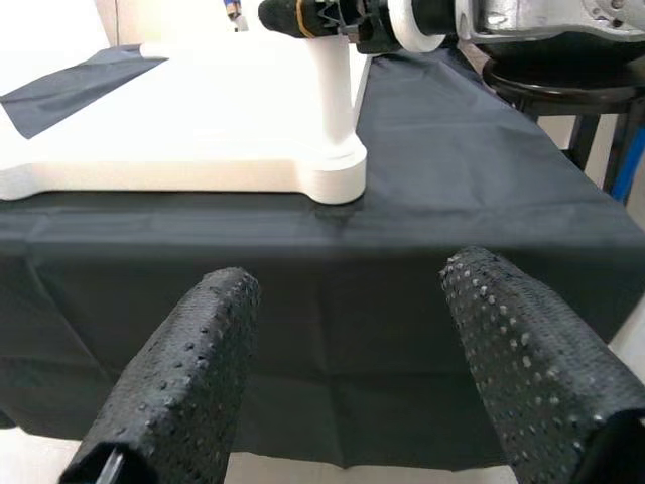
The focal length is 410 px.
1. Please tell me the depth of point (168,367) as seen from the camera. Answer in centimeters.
6.4
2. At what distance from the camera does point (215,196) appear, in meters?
0.375
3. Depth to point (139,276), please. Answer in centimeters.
34.7
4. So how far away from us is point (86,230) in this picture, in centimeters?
35.3
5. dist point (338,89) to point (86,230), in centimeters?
24.6
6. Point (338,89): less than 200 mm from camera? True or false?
false
